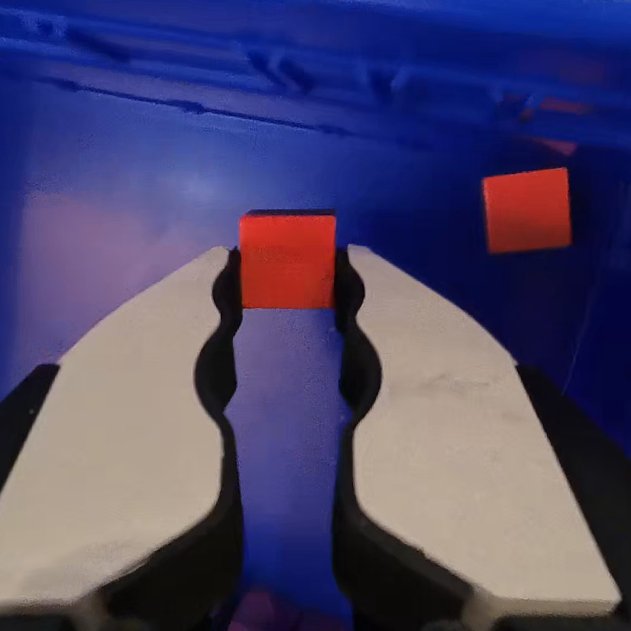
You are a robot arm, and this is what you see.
**Question:** What's the length of the vector from the surface at column 79, row 376 to the surface at column 371, row 110?
(A) 3 centimeters (B) 11 centimeters (C) 5 centimeters
**Answer:** B

**Question:** What's the length of the vector from the surface at column 619, row 212 to the surface at column 277, row 100?
(A) 17 centimeters (B) 30 centimeters (C) 10 centimeters
**Answer:** C

**Question:** Distance from camera to the surface at column 277, row 100: does it exceed 8 centimeters?
(A) Yes (B) No
**Answer:** A

